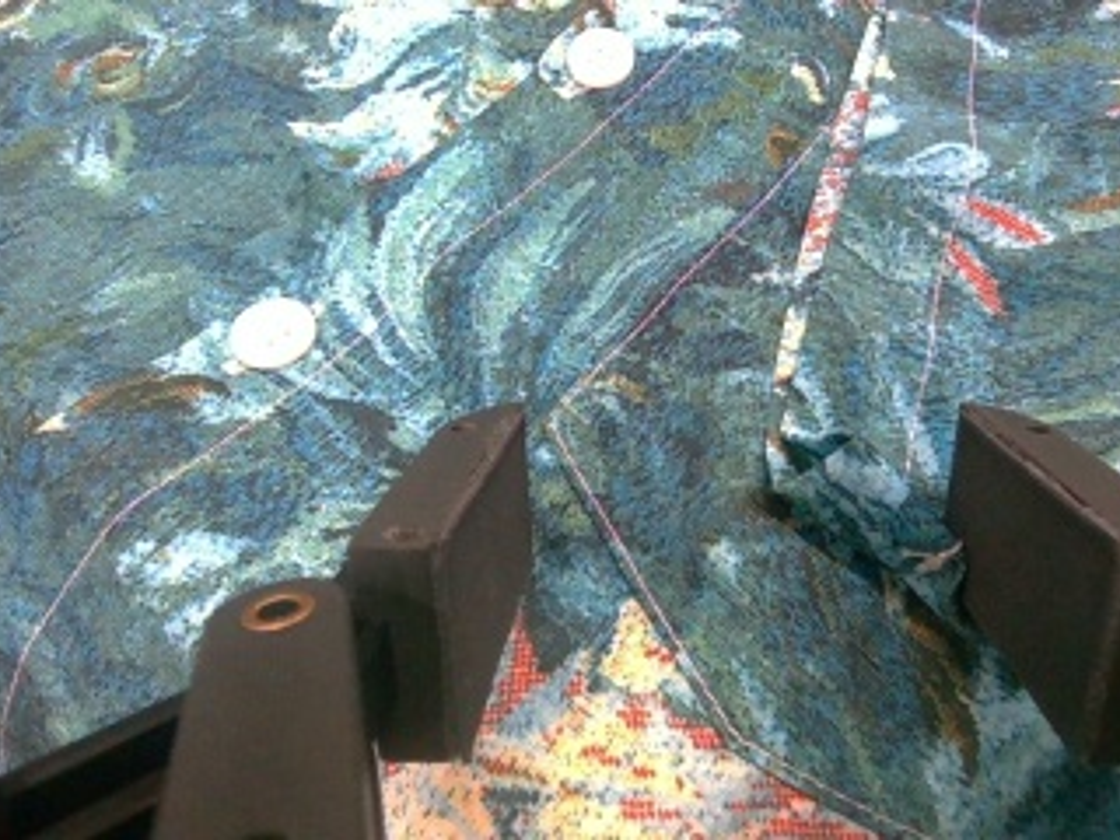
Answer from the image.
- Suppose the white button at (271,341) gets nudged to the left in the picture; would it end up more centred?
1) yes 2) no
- 2
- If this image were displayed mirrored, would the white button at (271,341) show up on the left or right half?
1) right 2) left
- 1
